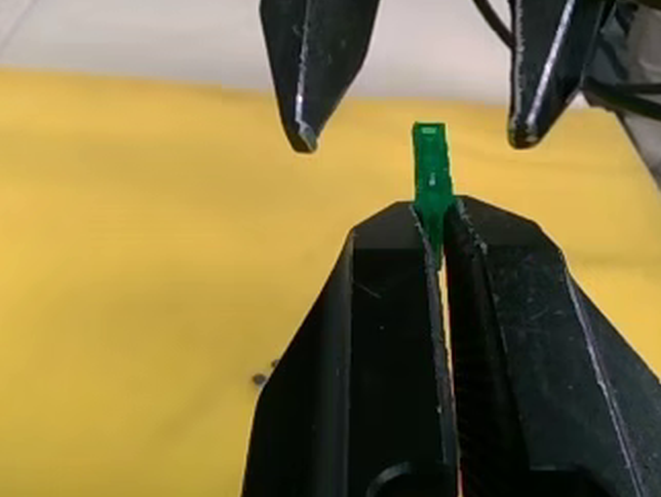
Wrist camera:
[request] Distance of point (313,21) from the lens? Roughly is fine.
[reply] 12 cm
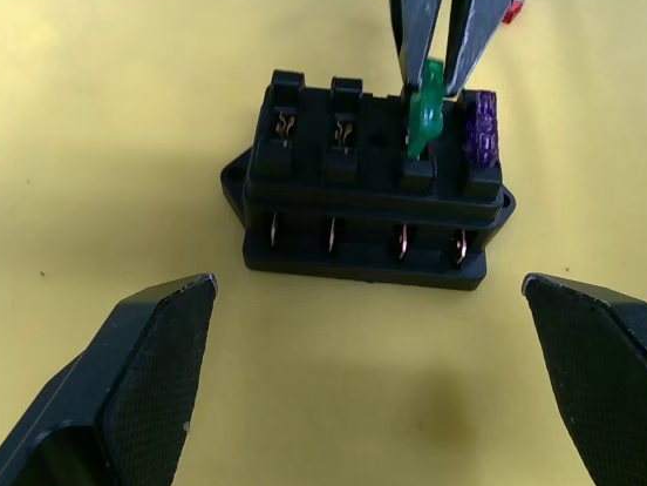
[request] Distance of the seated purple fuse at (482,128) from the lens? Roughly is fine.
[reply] 10 cm
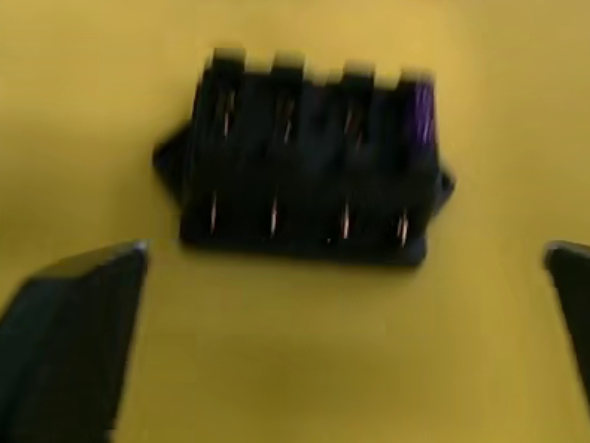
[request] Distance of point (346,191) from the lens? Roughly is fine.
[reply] 14 cm
